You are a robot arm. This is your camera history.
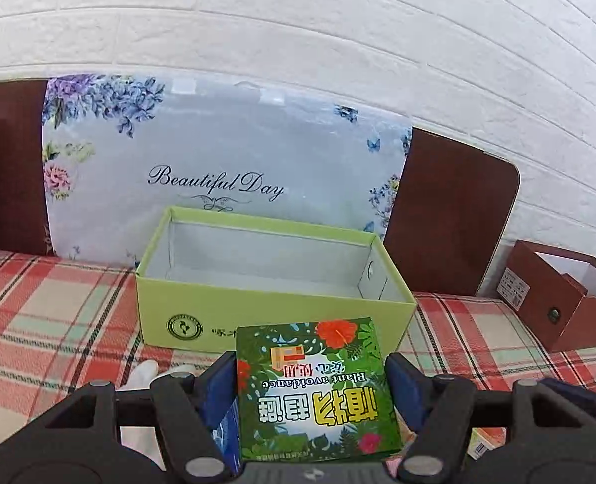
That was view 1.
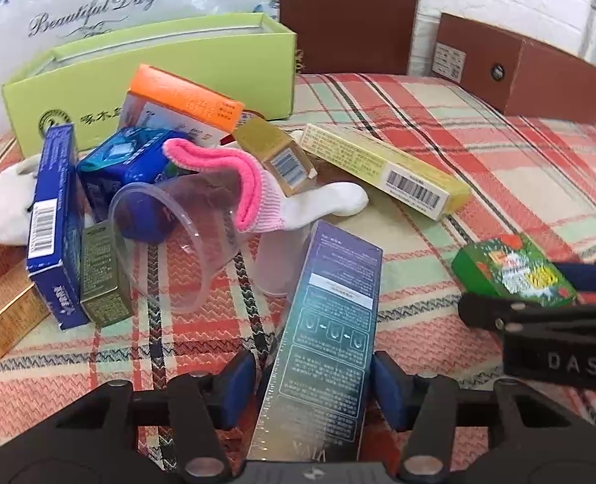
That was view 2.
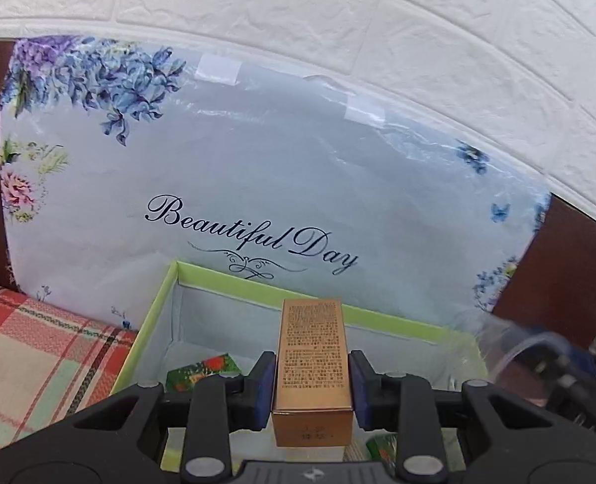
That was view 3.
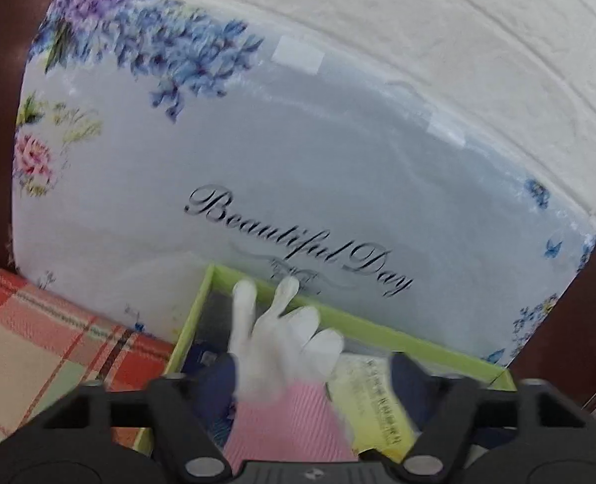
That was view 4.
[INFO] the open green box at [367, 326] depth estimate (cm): 27
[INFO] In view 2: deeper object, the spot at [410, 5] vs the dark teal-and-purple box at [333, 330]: spot at [410, 5]
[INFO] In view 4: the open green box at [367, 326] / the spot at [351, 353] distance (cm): 3
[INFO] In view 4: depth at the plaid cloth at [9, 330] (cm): 22
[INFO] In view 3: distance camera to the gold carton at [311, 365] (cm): 13
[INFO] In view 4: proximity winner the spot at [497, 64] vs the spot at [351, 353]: spot at [497, 64]
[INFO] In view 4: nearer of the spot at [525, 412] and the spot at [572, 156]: spot at [525, 412]
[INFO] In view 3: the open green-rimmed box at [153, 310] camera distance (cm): 24
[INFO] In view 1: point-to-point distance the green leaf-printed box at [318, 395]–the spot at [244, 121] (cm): 37
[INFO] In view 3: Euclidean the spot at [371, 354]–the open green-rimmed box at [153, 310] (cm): 20
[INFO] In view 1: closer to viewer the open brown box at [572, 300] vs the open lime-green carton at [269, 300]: open lime-green carton
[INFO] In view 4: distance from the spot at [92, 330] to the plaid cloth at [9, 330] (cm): 7
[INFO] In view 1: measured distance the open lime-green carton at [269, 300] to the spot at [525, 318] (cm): 45
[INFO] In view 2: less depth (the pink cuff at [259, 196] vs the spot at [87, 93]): pink cuff at [259, 196]
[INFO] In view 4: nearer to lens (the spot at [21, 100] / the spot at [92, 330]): spot at [21, 100]
